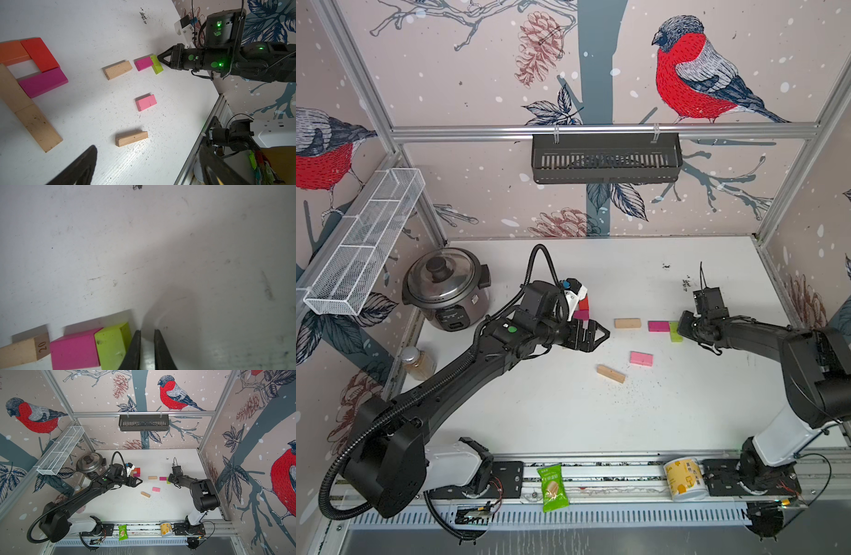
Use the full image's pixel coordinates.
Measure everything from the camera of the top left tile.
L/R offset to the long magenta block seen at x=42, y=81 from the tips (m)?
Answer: 0.187 m left
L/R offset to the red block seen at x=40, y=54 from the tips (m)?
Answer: 0.198 m left
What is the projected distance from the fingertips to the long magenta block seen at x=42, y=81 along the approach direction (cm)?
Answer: 11.0 cm
